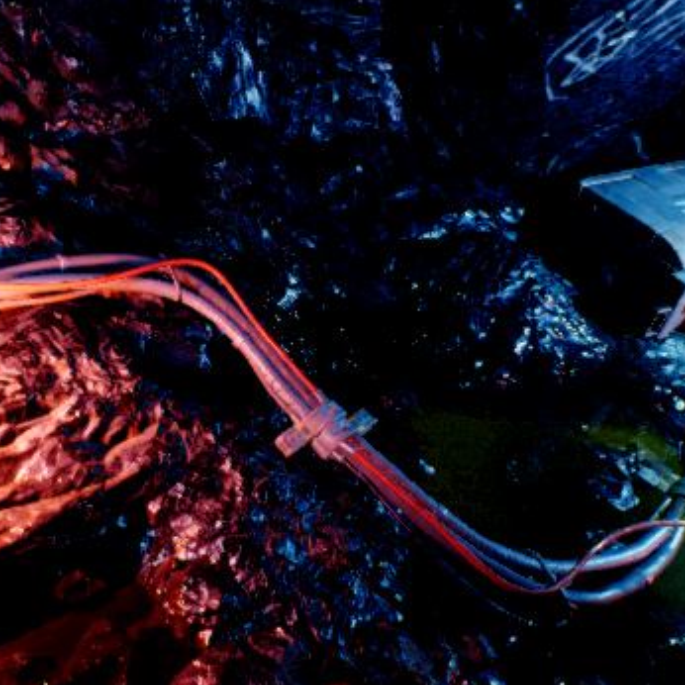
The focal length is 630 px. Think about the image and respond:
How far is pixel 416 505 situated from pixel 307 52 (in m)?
3.27

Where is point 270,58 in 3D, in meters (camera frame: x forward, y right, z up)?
(4.40, -0.53, 1.99)

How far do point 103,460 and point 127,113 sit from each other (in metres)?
2.12

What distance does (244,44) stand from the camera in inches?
157

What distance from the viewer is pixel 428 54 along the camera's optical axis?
461 cm

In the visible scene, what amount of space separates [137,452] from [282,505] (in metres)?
0.65

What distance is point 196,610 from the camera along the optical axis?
7.36 ft

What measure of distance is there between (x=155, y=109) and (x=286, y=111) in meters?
1.18

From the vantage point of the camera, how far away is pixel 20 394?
2374mm

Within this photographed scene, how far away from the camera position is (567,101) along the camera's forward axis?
16.8ft

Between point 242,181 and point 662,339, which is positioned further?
point 662,339

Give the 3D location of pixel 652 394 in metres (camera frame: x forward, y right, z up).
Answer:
(4.28, 1.89, -0.33)

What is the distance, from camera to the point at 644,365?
4.50 m

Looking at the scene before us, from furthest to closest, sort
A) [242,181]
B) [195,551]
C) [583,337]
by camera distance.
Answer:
[583,337] → [242,181] → [195,551]

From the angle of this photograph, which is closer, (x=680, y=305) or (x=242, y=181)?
(x=242, y=181)

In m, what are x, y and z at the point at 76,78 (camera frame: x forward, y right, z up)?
(3.36, -1.50, 1.48)

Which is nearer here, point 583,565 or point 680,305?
point 583,565

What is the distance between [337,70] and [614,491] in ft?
10.7

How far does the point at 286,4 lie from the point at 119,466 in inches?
126

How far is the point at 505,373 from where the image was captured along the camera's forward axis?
3975mm

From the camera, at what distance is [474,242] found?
4693 millimetres

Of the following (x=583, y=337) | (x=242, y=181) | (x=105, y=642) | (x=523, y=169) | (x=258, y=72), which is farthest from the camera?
(x=523, y=169)

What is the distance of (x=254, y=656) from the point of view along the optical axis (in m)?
2.19
